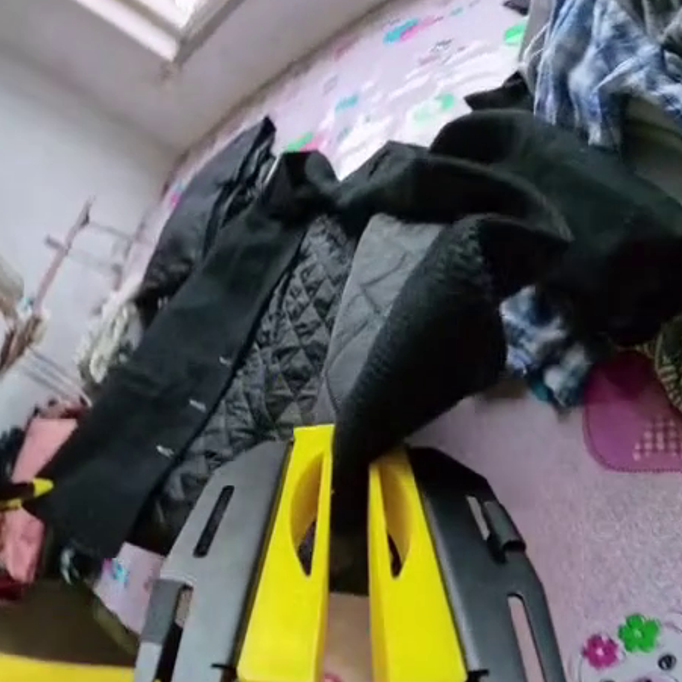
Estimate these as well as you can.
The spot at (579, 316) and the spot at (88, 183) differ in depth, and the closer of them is the spot at (579, 316).
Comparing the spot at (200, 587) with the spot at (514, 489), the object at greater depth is the spot at (514, 489).
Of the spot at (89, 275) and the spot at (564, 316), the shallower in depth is the spot at (564, 316).
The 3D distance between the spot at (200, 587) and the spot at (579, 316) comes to 417 millimeters.
